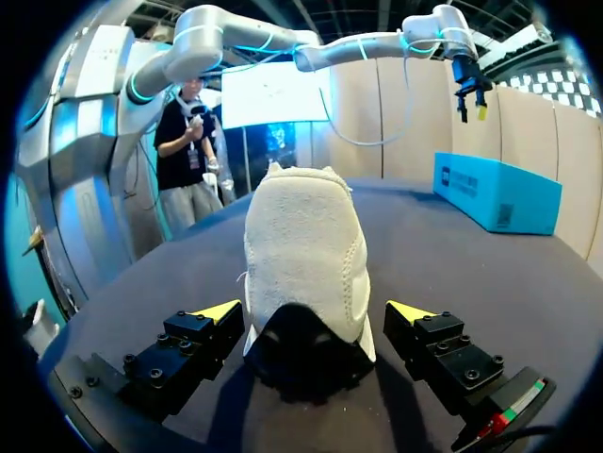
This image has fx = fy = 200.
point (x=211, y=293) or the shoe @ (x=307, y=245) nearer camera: shoe @ (x=307, y=245)
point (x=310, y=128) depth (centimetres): 179
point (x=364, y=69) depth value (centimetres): 139
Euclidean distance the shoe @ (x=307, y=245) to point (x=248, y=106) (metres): 1.91
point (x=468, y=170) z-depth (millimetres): 351
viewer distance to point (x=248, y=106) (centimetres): 147
